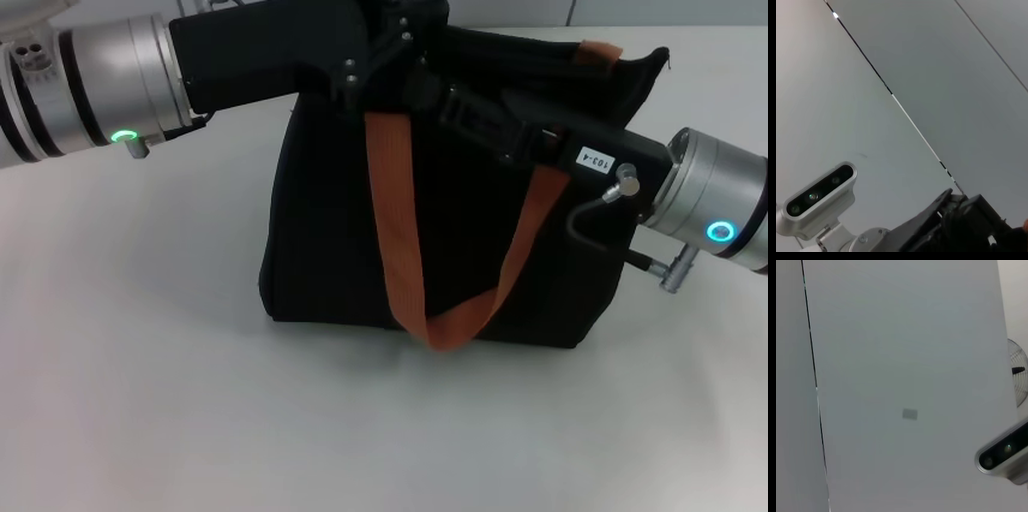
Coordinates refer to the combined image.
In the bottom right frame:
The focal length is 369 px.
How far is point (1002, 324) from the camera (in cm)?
71.0
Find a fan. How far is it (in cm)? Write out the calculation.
Location: (1019, 379)
Endpoints: (1017, 343), (1025, 399)
Apparent size = √((1025 − 1017)² + (399 − 343)²) = 57 px
Real size ≈ 33.5 cm
Distance from the camera = focal length × real size / apparent size = 369 × 33.5 / 57 = 216.9 cm
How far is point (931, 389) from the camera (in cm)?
74.3
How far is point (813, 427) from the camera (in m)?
0.765
